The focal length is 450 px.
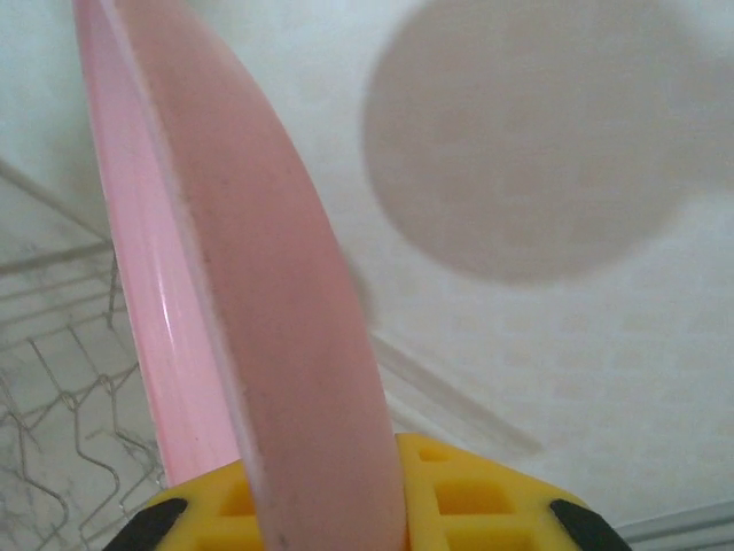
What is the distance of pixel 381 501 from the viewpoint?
0.203 ft

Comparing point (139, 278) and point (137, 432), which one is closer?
point (139, 278)

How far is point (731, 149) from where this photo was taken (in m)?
0.270

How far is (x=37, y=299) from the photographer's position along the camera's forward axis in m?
0.424

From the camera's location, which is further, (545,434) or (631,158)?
(545,434)

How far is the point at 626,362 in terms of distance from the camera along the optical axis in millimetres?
400

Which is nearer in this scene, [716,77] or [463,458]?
[463,458]

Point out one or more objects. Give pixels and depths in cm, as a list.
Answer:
- pink plate (264, 287): 5.8 cm

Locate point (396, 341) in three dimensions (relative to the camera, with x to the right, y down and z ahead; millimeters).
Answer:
(30, 64, 467)

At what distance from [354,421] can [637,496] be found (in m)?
0.607

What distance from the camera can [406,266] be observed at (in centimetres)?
40.0

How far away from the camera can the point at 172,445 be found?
18.3 centimetres

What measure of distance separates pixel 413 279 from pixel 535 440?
0.258 meters

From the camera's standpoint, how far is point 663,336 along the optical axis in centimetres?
37.1

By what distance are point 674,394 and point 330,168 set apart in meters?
0.369

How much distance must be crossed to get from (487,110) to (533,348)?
0.228 m

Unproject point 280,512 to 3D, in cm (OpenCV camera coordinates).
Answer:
(-0.9, 2.5, 4.8)

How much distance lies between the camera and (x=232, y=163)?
63 mm
